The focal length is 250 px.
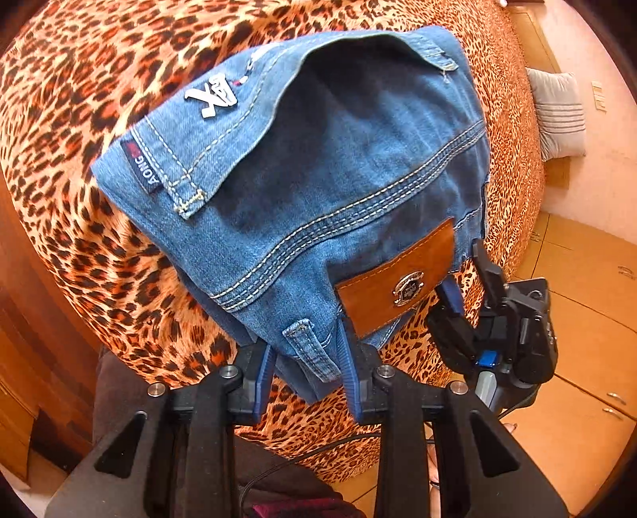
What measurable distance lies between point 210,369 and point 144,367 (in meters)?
0.06

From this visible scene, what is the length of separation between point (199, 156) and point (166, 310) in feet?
0.36

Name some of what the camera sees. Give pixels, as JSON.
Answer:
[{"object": "tiled floor", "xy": [589, 319]}, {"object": "striped grey pillow", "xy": [557, 112]}, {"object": "leopard-print bed", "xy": [100, 80]}]

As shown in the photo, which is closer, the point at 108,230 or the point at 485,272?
the point at 108,230

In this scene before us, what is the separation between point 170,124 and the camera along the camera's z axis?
7.7cm

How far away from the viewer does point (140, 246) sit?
0.12 meters

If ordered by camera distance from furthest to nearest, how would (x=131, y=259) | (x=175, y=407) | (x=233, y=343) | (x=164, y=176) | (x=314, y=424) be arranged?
(x=314, y=424) > (x=233, y=343) > (x=131, y=259) > (x=164, y=176) > (x=175, y=407)

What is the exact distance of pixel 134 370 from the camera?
0.479 feet

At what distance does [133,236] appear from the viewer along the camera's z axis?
0.396 ft

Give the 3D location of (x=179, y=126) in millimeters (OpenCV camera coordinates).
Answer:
(-54, -56, 79)

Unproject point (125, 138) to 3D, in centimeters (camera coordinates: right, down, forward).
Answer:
(-7.8, -5.3, 7.1)

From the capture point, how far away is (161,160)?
0.261 feet

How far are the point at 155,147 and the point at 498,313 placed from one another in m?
0.26

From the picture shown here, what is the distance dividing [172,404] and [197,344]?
114 mm

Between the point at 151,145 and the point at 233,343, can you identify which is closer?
the point at 151,145

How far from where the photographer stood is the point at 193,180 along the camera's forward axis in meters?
0.09

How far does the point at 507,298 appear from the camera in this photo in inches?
6.27

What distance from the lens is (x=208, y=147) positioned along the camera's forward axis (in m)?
0.09
